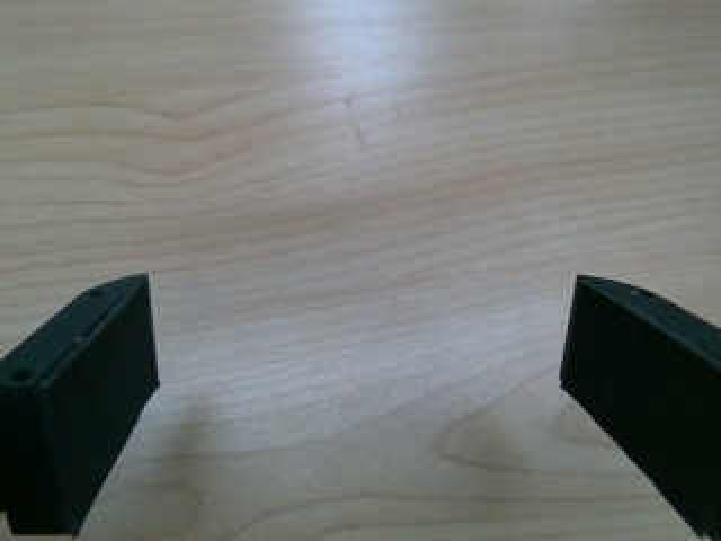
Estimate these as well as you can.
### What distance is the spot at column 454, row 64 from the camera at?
Around 20.4 centimeters

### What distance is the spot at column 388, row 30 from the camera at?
Around 21.3 centimeters

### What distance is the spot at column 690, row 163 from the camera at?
Around 18.6 centimeters

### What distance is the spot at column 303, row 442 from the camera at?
Around 11.9 centimeters

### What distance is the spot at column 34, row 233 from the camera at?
Around 14.0 centimeters

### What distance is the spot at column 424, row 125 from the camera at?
Around 18.3 centimeters

